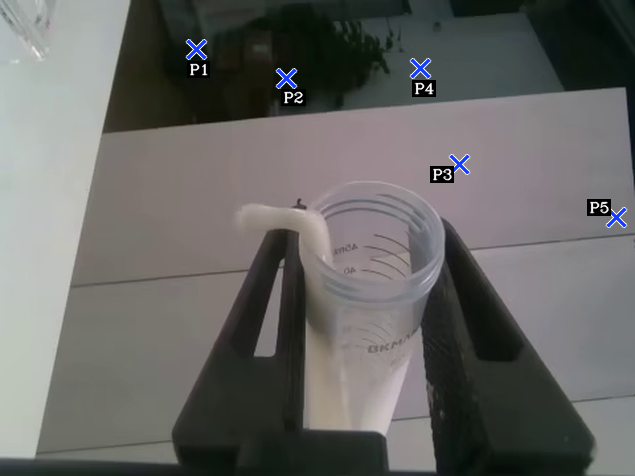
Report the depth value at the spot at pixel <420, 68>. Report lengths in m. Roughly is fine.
4.2 m.

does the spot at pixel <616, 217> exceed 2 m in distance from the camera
No.

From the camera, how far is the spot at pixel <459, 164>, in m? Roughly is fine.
1.2 m.

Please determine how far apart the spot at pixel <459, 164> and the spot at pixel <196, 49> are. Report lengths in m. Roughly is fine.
2.9 m.

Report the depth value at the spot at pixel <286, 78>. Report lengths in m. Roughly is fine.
3.9 m.

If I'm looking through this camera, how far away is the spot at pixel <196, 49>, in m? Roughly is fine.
3.4 m.

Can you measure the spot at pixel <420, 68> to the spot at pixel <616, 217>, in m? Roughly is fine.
3.4 m.

